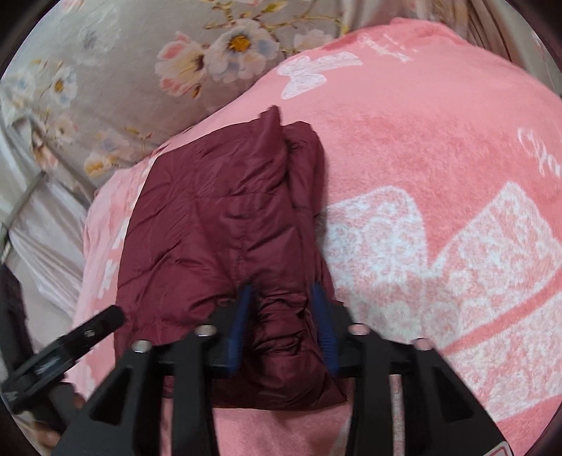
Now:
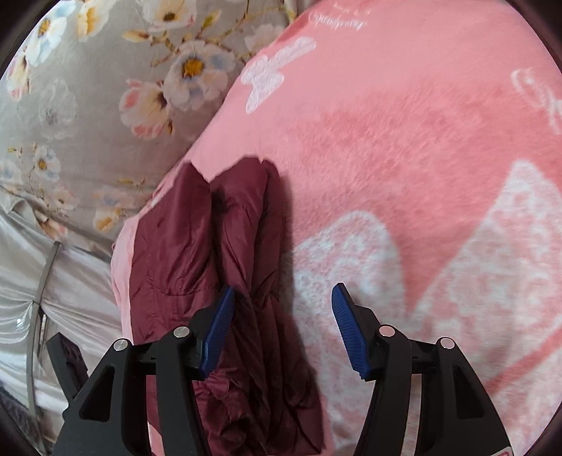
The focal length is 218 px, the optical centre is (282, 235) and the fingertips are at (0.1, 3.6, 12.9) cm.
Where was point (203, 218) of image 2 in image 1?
[281, 148]
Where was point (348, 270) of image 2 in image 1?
[382, 226]
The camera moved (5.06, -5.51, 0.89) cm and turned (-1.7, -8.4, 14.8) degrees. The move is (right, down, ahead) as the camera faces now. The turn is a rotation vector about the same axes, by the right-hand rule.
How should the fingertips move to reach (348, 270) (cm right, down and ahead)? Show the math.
In image 1: (382, 226)
Lens distortion: small
Corrected for the turn = (382, 226) rotated by (1.7, 8.4, -14.8) degrees = (417, 187)
Parallax in y = 187 - 270 = -83 px
Pixels from centre = 187 - 235 = -48 px
Depth = (focal length × move down - pixels from centre × move ahead) / parallax = (218 × (-5.51) - (-48) × 0.89) / (-83) = (-1201.18 - (-42.72)) / (-83) = -1158.46 / (-83) = 14.0 cm
Right of the camera ≈ 4.5 cm
Down from the camera ≈ 2.4 cm
Offset = (right, down, depth) - fingertips = (4.5, 2.4, 14.0) - (0.1, 3.6, 12.9) = (4.4, -1.2, 1.1) cm
Between the fingers? maybe
